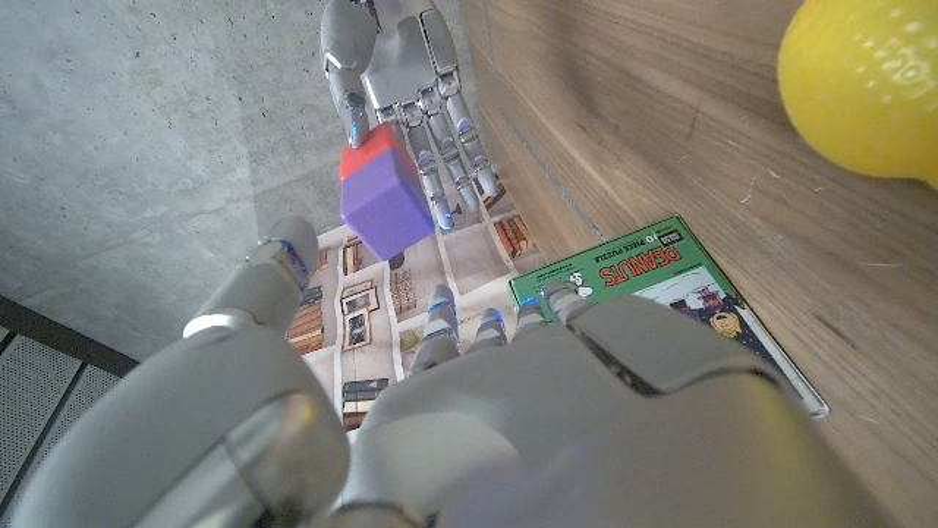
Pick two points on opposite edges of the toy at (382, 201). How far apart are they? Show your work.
Real size ≈ 7.2 cm
Opposite edges: (353, 148), (408, 247)
Apparent size = √((408 − 353)² + (247 − 148)²) = 113 px
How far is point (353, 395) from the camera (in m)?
0.677
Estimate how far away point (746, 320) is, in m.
0.229
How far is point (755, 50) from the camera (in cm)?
17.8
